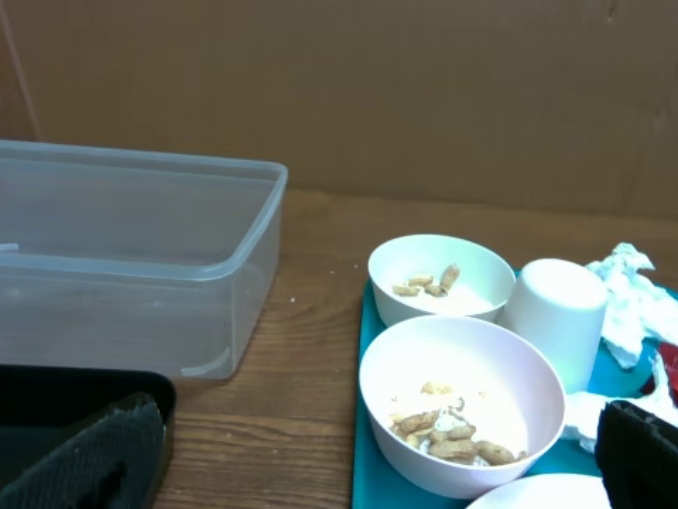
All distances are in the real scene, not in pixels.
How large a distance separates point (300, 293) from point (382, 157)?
0.820 feet

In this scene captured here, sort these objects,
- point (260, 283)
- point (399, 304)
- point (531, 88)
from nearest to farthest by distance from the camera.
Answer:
point (399, 304) → point (260, 283) → point (531, 88)

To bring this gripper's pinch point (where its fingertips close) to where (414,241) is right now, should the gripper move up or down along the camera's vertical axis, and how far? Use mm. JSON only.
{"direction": "up", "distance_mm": 46}

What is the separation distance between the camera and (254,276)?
329 millimetres

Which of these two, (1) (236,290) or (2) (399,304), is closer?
(1) (236,290)

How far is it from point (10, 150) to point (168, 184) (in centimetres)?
13.7

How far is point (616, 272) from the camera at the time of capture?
38.2 centimetres

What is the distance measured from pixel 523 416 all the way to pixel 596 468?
51 mm

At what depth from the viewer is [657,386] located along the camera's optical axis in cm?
26.1

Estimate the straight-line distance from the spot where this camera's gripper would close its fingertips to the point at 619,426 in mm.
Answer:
48

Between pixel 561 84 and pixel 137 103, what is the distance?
1.689 ft

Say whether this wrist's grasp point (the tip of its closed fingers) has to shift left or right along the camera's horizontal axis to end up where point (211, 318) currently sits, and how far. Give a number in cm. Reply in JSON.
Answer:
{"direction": "left", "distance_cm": 8.6}

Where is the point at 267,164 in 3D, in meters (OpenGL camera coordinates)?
(-0.062, 0.079, -0.412)

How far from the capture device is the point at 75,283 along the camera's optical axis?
275mm

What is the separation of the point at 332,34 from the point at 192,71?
173mm

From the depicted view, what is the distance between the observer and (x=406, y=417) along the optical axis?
0.28 meters

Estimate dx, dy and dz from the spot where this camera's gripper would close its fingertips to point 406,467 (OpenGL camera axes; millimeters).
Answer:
(28, -80, -147)

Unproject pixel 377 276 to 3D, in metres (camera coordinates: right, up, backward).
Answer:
(0.033, -0.018, -0.381)

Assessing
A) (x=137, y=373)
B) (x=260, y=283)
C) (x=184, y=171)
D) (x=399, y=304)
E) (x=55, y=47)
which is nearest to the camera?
(x=137, y=373)

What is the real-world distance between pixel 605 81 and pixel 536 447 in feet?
1.50

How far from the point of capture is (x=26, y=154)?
42.9 centimetres

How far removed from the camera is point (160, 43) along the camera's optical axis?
1.797 ft

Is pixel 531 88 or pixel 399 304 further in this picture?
pixel 531 88

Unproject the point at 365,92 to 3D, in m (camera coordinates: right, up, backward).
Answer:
(0.032, 0.194, -0.551)

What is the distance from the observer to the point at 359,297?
1.362 feet

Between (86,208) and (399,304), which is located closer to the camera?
(399,304)

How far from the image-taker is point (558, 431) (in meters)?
0.23
